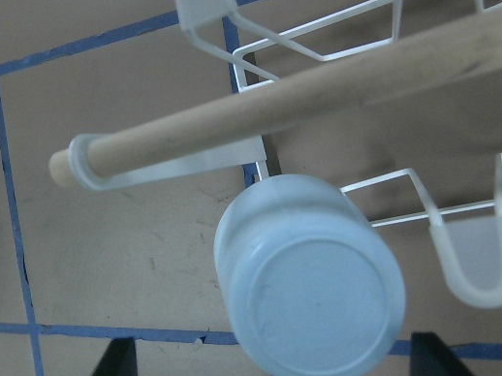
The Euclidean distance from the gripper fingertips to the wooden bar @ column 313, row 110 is 88 millimetres.
